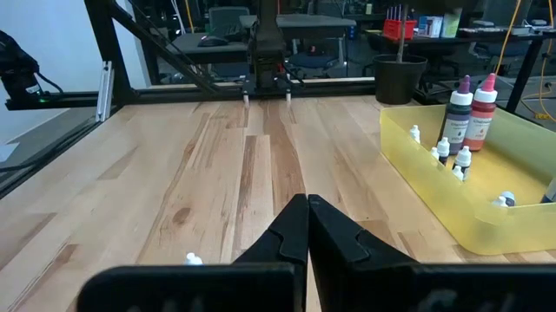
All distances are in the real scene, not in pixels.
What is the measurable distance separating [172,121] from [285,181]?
350 mm

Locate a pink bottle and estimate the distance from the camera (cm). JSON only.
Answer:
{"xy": [481, 113], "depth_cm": 42.2}

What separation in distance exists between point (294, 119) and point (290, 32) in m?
0.74

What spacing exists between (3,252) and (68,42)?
151.3cm

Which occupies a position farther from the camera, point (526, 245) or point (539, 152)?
point (539, 152)

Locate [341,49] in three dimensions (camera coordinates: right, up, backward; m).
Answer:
(0.698, 1.253, -3.258)

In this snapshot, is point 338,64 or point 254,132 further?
point 338,64

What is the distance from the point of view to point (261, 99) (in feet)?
2.46

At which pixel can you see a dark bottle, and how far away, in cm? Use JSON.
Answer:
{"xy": [459, 117], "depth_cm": 41.9}

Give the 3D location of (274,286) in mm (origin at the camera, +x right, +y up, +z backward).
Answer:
(-1, -16, -35)

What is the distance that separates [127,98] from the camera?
0.73 meters

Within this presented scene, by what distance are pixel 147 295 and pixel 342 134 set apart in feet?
1.70

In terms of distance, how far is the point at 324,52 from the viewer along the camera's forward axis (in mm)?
3277

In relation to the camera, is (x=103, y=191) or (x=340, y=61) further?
(x=340, y=61)

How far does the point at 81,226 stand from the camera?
32.6 cm

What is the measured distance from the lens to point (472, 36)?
2.27 m

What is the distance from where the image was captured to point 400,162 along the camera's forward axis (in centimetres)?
40.1

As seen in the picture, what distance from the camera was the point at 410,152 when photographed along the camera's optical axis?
36.4cm

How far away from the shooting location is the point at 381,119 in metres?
0.45
